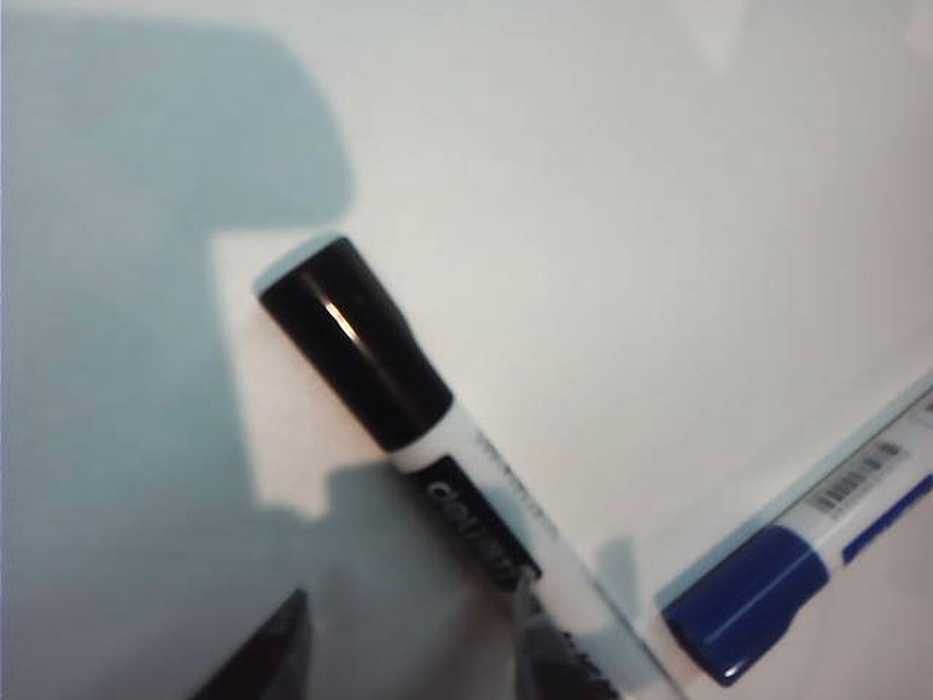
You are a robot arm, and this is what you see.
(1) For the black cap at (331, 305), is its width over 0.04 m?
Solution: No
